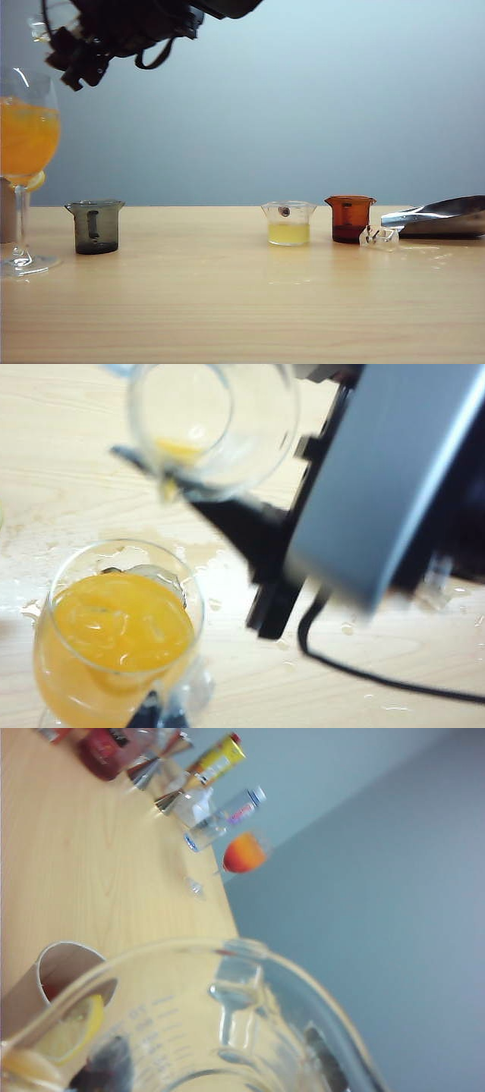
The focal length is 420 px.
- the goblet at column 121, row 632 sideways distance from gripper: 30 mm to the left
